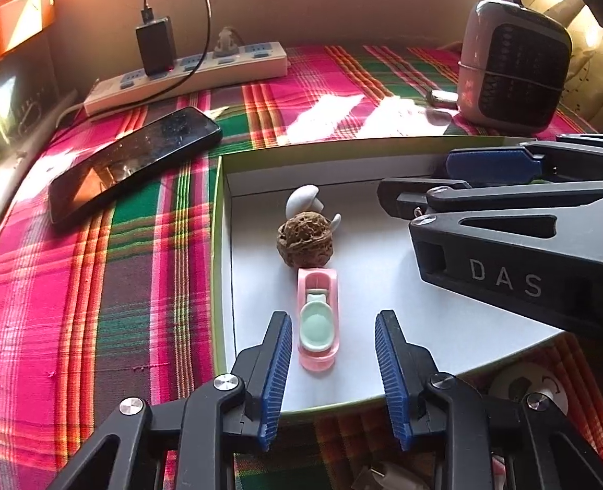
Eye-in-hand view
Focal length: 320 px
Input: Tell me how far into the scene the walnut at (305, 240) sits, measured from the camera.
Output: around 15 centimeters
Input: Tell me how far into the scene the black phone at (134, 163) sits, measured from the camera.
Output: around 23 centimeters
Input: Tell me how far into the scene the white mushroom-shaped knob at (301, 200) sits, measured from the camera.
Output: around 17 centimeters
